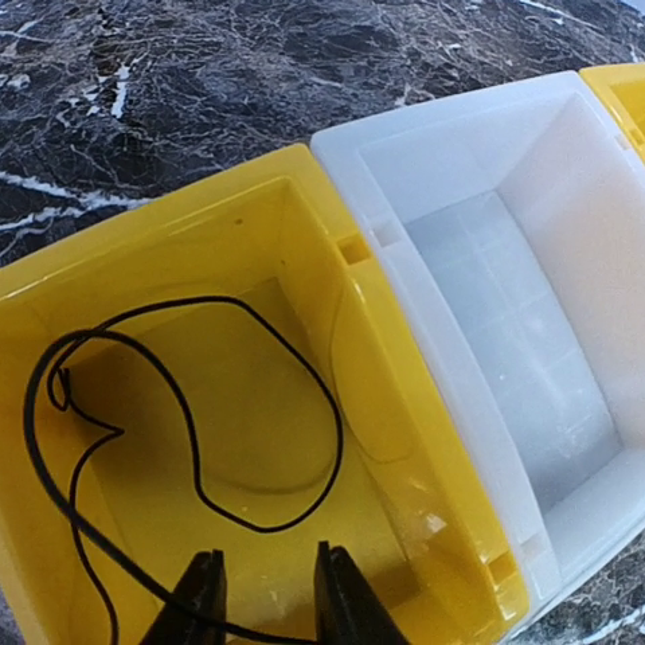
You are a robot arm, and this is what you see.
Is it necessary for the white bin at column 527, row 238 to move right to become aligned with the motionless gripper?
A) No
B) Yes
A
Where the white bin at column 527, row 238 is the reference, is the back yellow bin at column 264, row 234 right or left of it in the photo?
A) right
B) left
B
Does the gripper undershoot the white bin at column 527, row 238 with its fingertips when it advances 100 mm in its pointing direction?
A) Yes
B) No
A
